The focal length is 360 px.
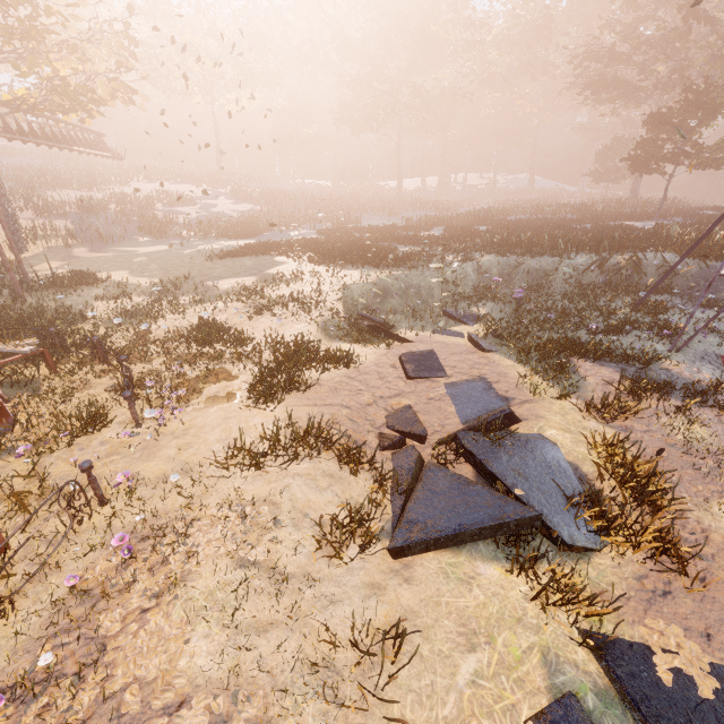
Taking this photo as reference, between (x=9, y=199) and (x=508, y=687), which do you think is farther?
(x=9, y=199)

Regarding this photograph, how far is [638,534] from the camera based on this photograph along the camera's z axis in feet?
15.3

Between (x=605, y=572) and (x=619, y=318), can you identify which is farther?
(x=619, y=318)

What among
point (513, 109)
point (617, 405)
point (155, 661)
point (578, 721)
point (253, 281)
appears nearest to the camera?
point (578, 721)

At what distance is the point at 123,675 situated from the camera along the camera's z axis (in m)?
3.30

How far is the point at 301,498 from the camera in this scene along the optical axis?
528 cm

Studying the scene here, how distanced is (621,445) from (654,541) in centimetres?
192

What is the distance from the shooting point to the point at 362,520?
4.65m

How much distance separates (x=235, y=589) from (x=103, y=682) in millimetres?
1257

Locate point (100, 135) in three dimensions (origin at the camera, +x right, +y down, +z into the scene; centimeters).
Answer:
(-2270, -1966, 3138)

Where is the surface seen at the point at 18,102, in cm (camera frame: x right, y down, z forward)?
(-2133, -1613, 2248)

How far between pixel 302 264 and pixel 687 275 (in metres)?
16.7

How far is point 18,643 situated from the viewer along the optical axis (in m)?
3.61

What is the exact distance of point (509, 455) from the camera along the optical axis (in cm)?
598

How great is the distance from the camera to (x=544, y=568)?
445 cm

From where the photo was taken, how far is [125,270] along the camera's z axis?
1842 cm

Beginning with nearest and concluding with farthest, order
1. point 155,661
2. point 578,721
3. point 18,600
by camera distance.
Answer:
point 578,721 < point 155,661 < point 18,600

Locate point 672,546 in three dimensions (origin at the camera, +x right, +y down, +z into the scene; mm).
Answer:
(3589, 2138, 4184)

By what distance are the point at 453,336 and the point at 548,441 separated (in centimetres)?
529

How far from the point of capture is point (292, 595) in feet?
13.5

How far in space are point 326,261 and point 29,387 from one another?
42.5ft

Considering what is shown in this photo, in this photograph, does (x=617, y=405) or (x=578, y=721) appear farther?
(x=617, y=405)

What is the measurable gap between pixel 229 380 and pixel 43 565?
475 centimetres
